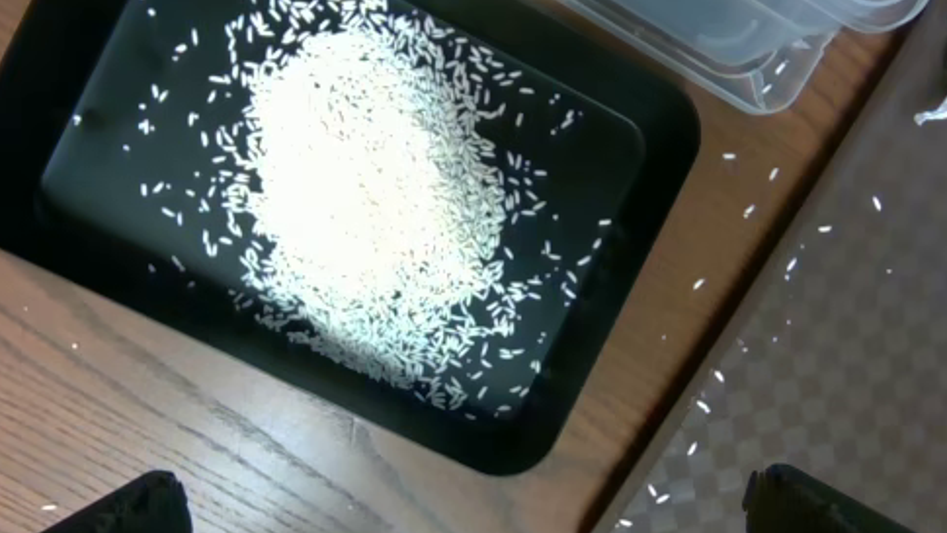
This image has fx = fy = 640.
**Question:** Which way should the black tray located at (49, 202) slide to get closer to the centre of the photo, left or right?
**Answer:** Right

**Question:** From the viewpoint of someone looking out from the camera, is the black tray located at (49, 202) on their right or left?
**Answer:** Left

